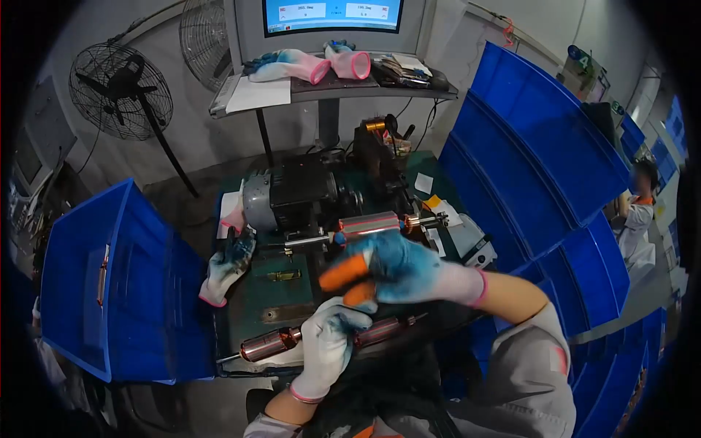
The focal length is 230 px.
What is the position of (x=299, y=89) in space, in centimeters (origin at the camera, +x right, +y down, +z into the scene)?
(-9.2, -21.3, 33.1)

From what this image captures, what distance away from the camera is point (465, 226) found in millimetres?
553

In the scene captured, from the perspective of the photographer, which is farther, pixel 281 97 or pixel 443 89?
pixel 443 89

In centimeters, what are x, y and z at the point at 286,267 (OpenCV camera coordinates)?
(-13.7, 10.6, 43.7)

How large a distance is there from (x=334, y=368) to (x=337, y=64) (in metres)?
0.449

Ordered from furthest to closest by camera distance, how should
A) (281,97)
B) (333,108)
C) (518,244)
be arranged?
(333,108), (518,244), (281,97)

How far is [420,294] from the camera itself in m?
0.201

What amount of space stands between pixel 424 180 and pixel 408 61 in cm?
35.7

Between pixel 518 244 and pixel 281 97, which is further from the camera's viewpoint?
pixel 518 244

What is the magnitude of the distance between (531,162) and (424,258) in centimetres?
40.1

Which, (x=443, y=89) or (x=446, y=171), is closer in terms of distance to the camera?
(x=443, y=89)

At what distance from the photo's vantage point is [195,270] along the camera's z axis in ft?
1.468

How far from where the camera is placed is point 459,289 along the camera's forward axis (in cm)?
21.2

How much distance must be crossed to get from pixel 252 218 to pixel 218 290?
0.170 meters

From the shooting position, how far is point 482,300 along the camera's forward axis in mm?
211

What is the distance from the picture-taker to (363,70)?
1.125ft

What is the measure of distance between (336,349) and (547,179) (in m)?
0.502

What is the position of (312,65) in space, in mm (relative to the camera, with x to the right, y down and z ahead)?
(-69, -255, 318)

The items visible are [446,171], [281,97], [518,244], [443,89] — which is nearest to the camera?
[281,97]

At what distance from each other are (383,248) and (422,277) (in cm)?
4.8

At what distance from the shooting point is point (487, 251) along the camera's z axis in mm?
498

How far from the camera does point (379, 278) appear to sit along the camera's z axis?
0.204 metres

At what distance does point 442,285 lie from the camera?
0.694ft
